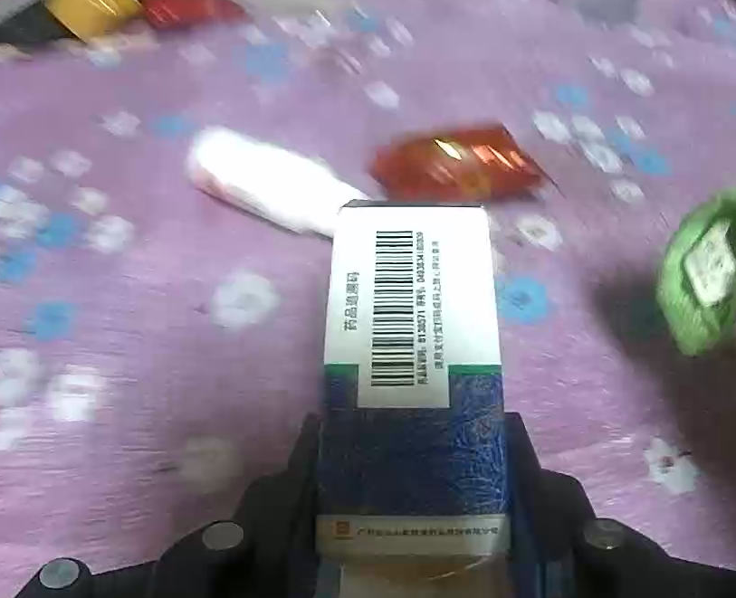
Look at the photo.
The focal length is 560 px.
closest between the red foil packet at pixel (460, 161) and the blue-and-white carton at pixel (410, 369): The blue-and-white carton
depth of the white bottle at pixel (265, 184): 22.6 cm
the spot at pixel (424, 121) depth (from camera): 29.8 cm
